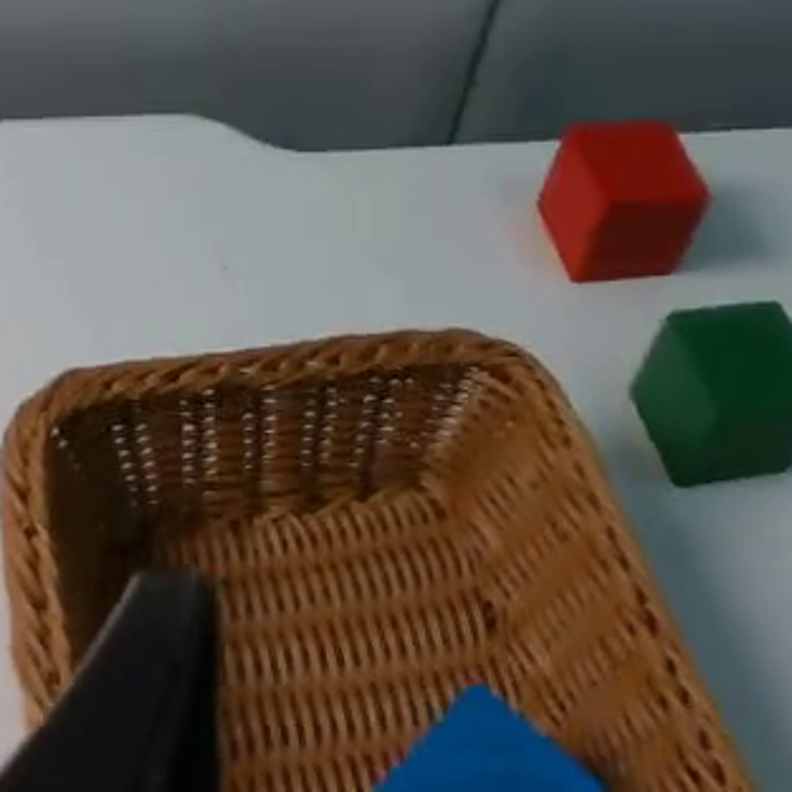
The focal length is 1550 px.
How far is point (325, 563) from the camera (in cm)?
55.4
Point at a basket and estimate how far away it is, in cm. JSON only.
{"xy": [340, 552], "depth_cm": 55.7}
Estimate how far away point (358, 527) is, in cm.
56.6
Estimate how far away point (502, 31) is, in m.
0.787
